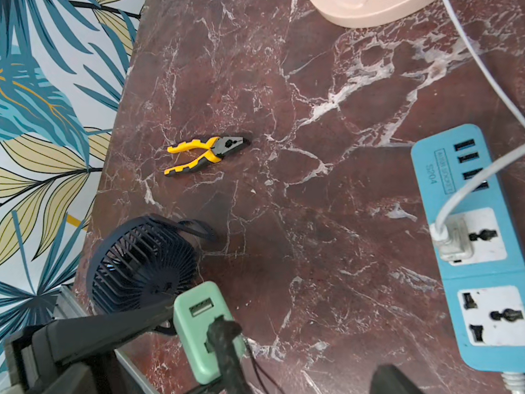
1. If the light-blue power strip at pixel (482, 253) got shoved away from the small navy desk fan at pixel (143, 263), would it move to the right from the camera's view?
yes
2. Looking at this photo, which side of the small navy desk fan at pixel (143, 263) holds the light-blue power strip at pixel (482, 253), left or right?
right
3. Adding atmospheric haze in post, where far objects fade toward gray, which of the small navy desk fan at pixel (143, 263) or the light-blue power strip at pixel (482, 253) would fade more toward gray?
the small navy desk fan
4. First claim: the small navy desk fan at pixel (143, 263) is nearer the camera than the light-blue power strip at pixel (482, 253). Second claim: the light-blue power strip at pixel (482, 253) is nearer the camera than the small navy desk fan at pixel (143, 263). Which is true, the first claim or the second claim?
the second claim
